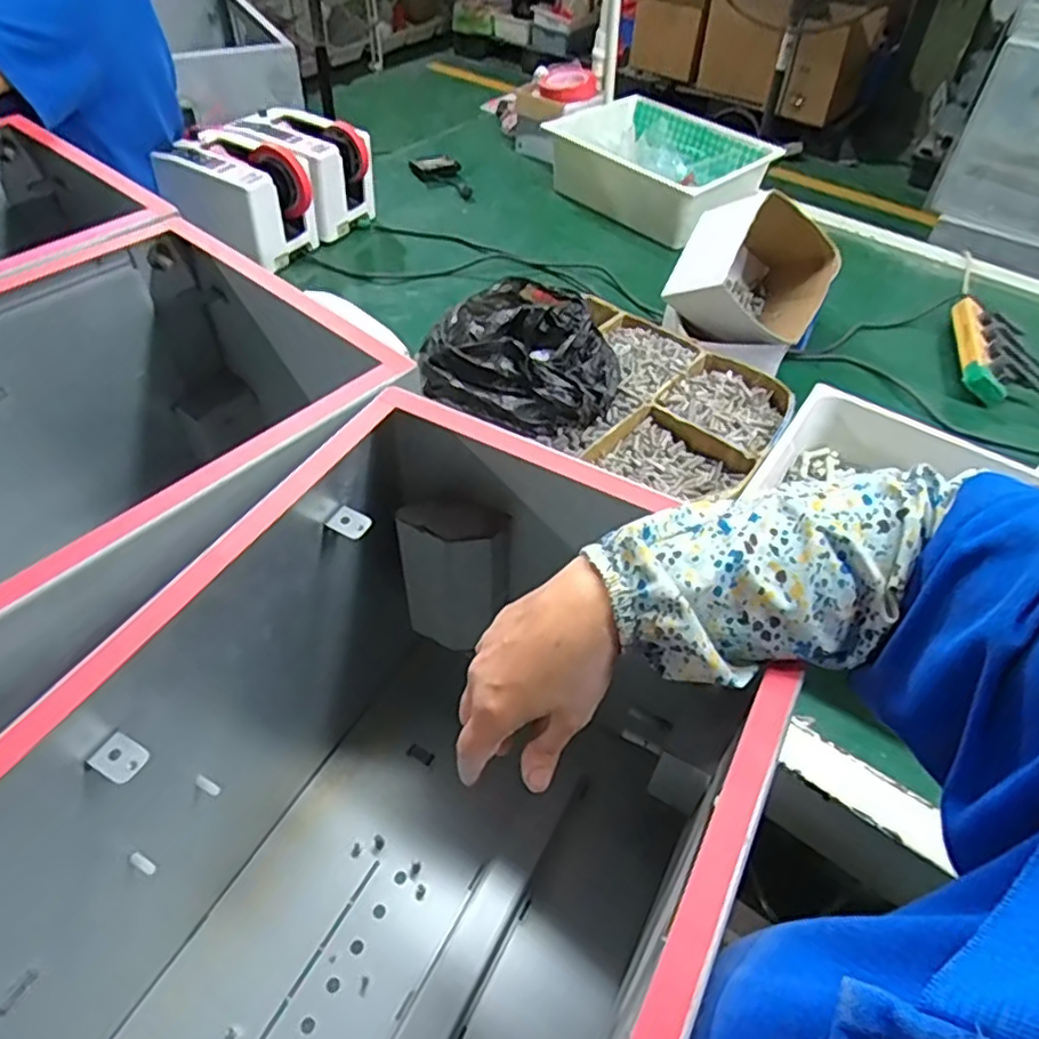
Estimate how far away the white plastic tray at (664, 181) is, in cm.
135.4
